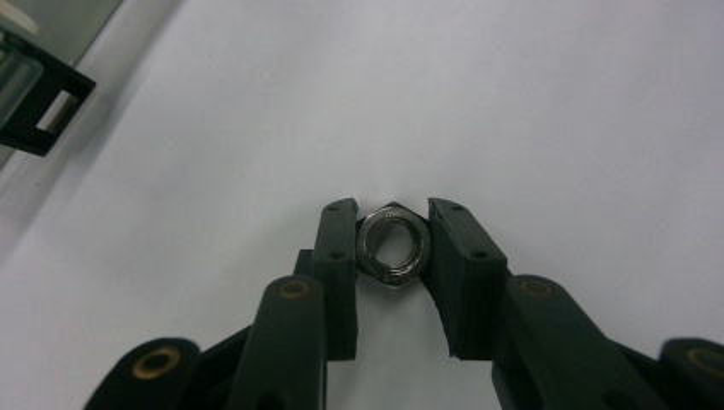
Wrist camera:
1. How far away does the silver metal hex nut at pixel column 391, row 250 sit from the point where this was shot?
0.096 meters
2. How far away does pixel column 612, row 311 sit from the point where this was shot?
0.114 meters
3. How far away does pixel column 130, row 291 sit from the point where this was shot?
0.112 meters
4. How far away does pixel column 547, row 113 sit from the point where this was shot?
0.117 meters
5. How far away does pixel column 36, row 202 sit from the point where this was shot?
0.113 meters
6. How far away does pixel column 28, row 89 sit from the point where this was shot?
0.092 meters
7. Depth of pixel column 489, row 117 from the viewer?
0.117 meters
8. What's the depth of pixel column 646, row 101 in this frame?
0.118 meters
